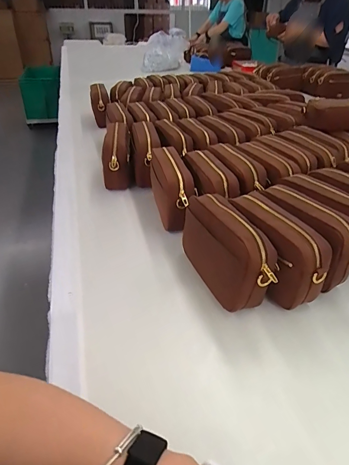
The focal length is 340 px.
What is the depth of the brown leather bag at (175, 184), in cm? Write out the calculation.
Edges: (163, 147), (182, 231)
True span ≈ 18.6 cm
Span in pixels = √((182 − 163)² + (231 − 147)²) = 86 px
Depth = focal length × true span ÷ span in pixels = 340 × 18.6 ÷ 86 = 73.5 cm
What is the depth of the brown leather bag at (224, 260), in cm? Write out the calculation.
Edges: (189, 199), (262, 301)
True span ≈ 20.4 cm
Span in pixels = √((262 − 189)² + (301 − 199)²) = 125 px
Depth = focal length × true span ÷ span in pixels = 340 × 20.4 ÷ 125 = 55.5 cm
